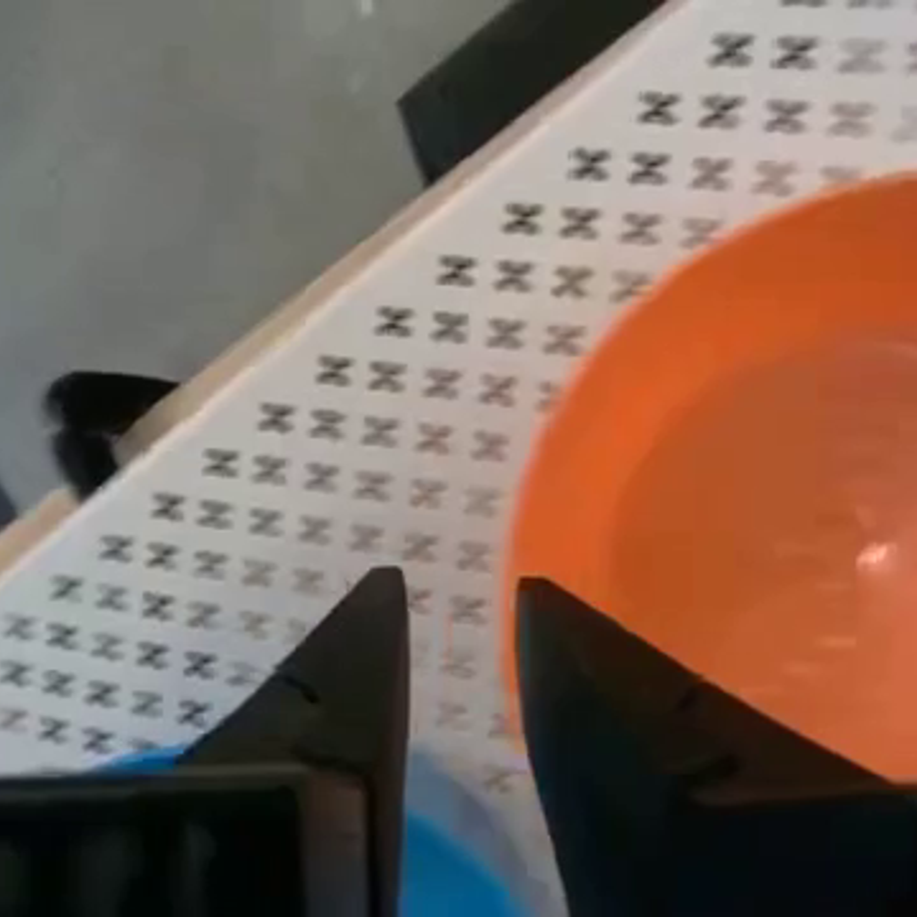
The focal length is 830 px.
Could you tell me how far to the left or right the orange bowl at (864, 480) is from the fingers (millimeters)? Roughly is fine. Leave out the unit. Count right as positive.
+73
How much more forward travel do the fingers need to be level with the orange bowl (millimeters)? Roughly is fine. Leave out the unit.
40
